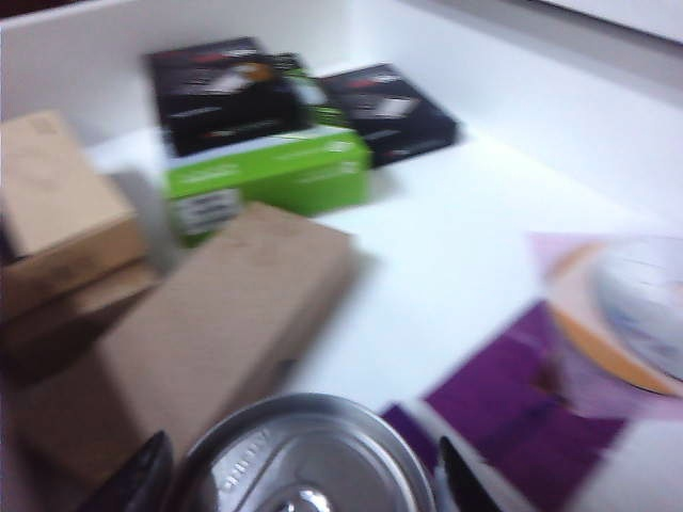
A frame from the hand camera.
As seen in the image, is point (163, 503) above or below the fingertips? below
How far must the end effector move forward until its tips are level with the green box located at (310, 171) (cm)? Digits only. 24.9
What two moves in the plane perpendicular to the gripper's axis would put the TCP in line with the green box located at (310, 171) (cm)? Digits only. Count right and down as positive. -2.2, 4.3
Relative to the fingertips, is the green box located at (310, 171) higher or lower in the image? higher
